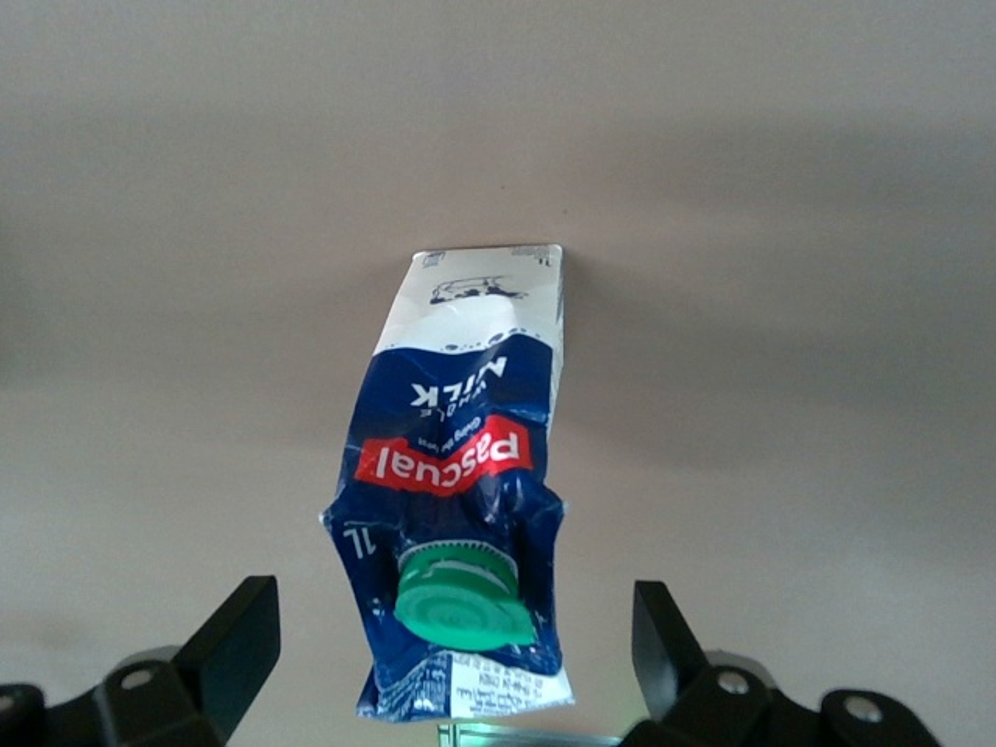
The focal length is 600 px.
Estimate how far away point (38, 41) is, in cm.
27.0
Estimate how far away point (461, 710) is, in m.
0.169
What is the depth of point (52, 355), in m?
0.360
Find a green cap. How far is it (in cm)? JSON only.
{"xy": [458, 603], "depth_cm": 14.2}
